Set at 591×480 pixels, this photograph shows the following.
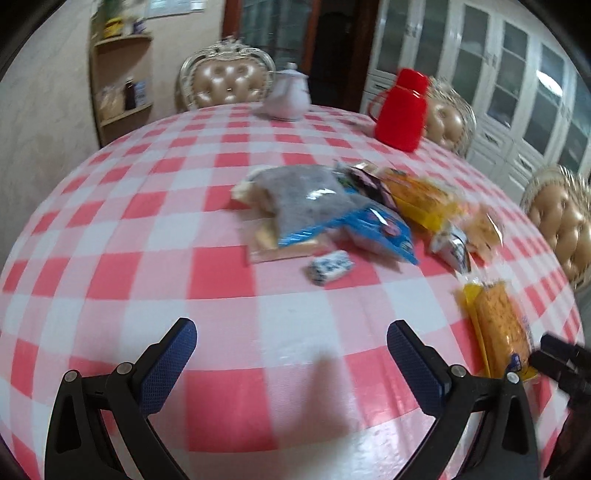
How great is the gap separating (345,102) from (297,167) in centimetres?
221.3

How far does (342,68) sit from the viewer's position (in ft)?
5.264

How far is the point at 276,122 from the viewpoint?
1.613 feet

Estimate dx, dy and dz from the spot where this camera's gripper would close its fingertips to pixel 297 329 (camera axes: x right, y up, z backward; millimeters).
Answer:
(4, -16, -17)

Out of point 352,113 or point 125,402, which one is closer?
point 125,402

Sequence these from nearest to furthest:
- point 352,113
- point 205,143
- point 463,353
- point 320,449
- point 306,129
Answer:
1. point 320,449
2. point 463,353
3. point 205,143
4. point 306,129
5. point 352,113

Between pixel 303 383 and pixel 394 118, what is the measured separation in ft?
1.833

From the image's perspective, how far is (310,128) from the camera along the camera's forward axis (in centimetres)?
47.6

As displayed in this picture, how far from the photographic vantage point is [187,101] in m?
0.830

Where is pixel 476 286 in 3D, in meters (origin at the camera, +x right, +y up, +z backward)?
(0.174, -0.030, -0.161)

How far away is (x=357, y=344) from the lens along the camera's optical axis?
5.63 inches

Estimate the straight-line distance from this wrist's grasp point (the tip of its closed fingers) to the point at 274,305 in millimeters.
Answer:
30

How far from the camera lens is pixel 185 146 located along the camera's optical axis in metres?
0.349

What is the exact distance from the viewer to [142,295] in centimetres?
14.7

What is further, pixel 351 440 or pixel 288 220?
pixel 288 220

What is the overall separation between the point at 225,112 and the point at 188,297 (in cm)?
59.4

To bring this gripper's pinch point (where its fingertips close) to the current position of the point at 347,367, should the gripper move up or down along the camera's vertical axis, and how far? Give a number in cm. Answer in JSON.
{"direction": "down", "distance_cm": 3.8}

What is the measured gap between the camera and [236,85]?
89.0 cm

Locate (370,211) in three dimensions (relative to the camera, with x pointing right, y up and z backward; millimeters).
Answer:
(69, 39, -190)

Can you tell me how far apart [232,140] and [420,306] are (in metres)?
0.394

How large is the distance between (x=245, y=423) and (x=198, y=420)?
0.092 feet

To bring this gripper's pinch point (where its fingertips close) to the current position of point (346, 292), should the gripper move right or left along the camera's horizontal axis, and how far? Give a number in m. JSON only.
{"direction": "right", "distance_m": 0.042}

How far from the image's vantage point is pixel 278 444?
0.308 feet

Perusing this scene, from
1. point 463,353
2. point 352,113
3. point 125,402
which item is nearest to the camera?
point 125,402

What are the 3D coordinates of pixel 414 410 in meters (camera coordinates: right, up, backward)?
(0.082, -0.104, -0.109)

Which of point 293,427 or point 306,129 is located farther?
point 306,129

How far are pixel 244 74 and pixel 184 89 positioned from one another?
1.042 feet
